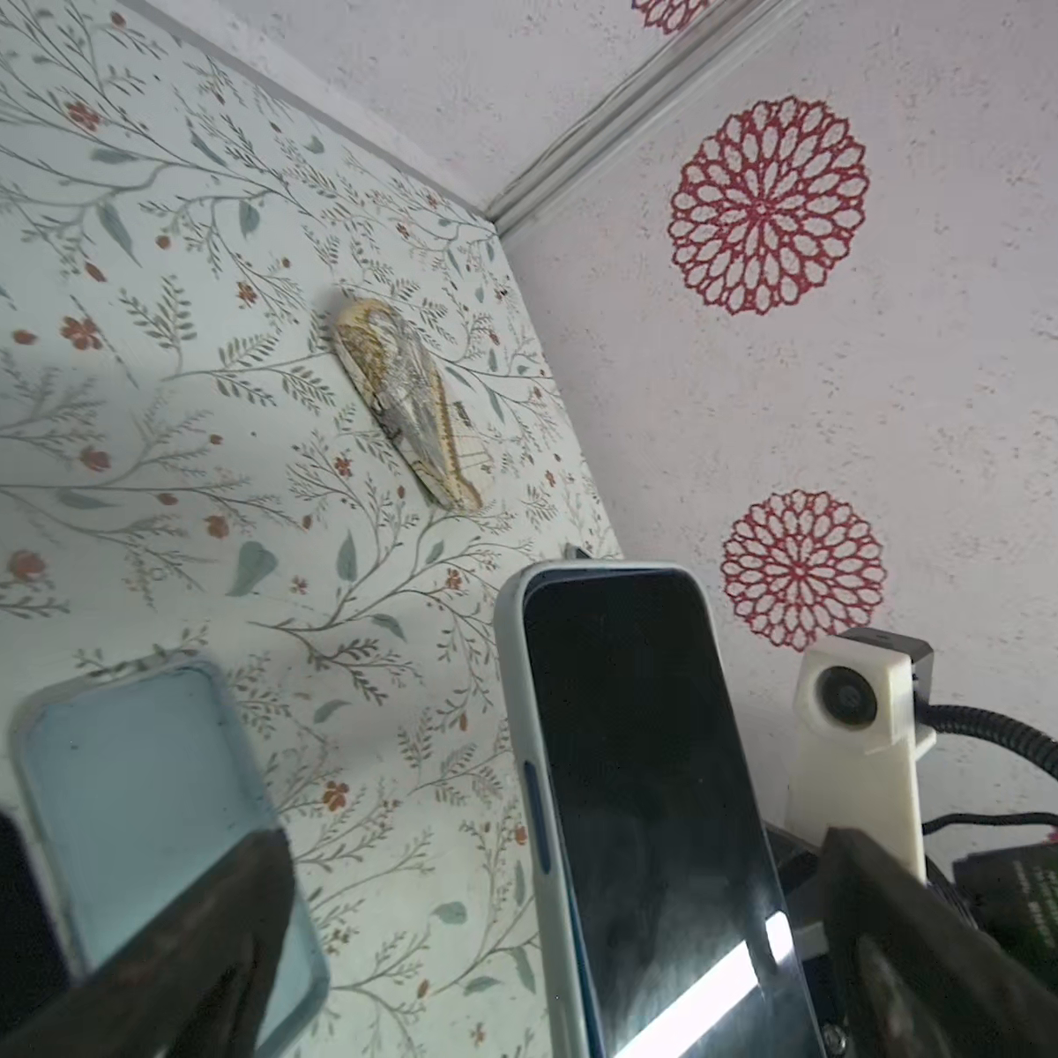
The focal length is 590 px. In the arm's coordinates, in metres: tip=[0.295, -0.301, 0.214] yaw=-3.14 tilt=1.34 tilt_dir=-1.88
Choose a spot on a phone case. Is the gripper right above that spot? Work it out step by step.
Phone case: pixel (555, 916)
Where the gripper would land: (59, 964)
Error right in the picture ≈ 0.029 m
Error up in the picture ≈ -0.001 m
Picture right, in the arm's axes = (cos(yaw), sin(yaw)) = (cos(-3.14), sin(-3.14)) = (-1.000, -0.002)
Picture up, in the arm's axes = (-sin(yaw), cos(yaw)) = (0.002, -1.000)
Move = error right × picture right + error up × picture up = 0.029 × (-1.000, -0.002) + (-0.001) × (0.002, -1.000) = (-0.029, 0.001) m
Goal = tip + move = (0.295, -0.301) + (-0.029, 0.001) = (0.266, -0.300) m
Length of the move = √((-0.029)² + 0.001²) = 0.029 m
Lined up (within 0.02 m)? 0.029 ≥ 0.02, so no
